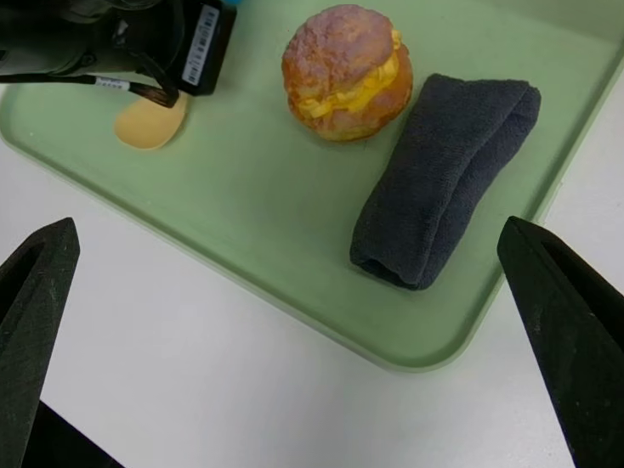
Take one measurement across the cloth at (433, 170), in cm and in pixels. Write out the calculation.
Actual size: about 5.3 cm
Edge pixels: (394, 151), (482, 195)
Size in pixels = sqrt((482 - 394)^2 + (195 - 151)^2) = 98 px
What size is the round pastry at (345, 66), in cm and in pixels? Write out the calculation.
Actual size: about 7.6 cm
Edge pixels: (333, 7), (361, 138)
Size in pixels = sqrt((361 - 333)^2 + (138 - 7)^2) = 134 px
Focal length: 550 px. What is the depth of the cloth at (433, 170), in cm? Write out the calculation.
Distance from the camera = focal length * actual size / size in pixels = 550 * 5.3 / 98 = 29.7 cm
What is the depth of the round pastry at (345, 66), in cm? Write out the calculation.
Distance from the camera = focal length * actual size / size in pixels = 550 * 7.6 / 134 = 31.2 cm
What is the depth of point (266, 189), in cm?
36.3
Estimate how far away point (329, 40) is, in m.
0.306
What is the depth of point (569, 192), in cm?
31.1
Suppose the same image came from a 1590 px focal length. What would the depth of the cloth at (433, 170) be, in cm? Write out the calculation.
Distance from the camera = focal length * actual size / size in pixels = 1590 * 5.3 / 98 = 86.0 cm
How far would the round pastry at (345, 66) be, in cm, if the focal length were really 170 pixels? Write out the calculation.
Distance from the camera = focal length * actual size / size in pixels = 170 * 7.6 / 134 = 9.6 cm
